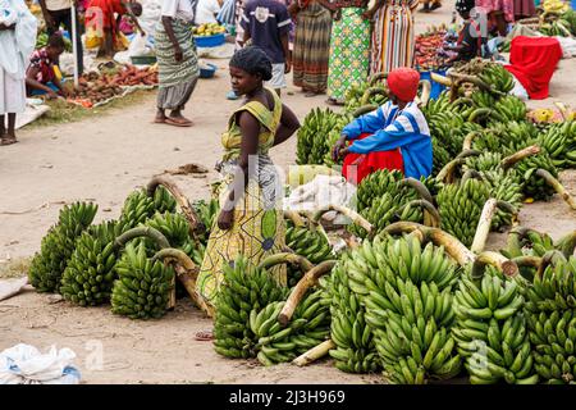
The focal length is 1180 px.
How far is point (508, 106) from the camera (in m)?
10.273
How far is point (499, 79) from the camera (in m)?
10.773
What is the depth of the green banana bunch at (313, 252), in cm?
693.6
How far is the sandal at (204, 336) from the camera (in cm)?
632.2
